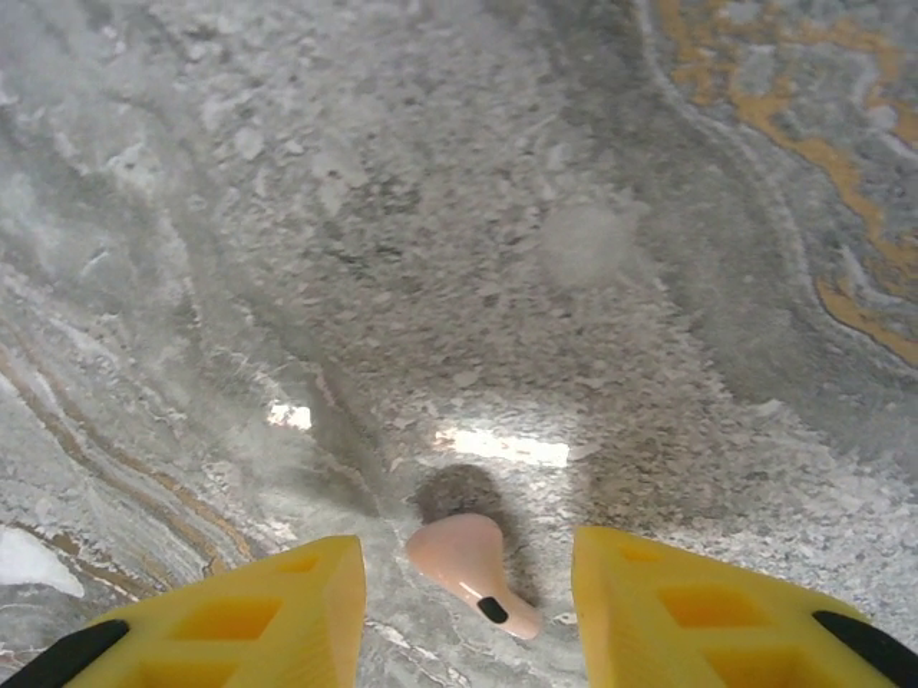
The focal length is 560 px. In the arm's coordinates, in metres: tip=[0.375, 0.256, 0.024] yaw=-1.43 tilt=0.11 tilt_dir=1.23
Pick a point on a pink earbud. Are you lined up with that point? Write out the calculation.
Pink earbud: pixel (459, 552)
Spot straight below the gripper: (467, 556)
Error right in the picture ~ -0.001 m
Error up in the picture ~ 0.000 m
Picture right, in the arm's axes = (cos(yaw), sin(yaw)) = (cos(-1.43), sin(-1.43)) = (0.140, -0.990)
Picture up, in the arm's axes = (-sin(yaw), cos(yaw)) = (0.990, 0.140)
Move = error right * picture right + error up * picture up = -0.001 * (0.140, -0.990) + 0.000 * (0.990, 0.140) = (0.000, 0.001) m
New position = tip + move = (0.375, 0.256) + (0.000, 0.001) = (0.375, 0.257) m
Distance to move = sqrt(0.000**2 + 0.001**2) = 0.001 m
Lined up (within 0.02 m)? 0.001 < 0.02, so yes
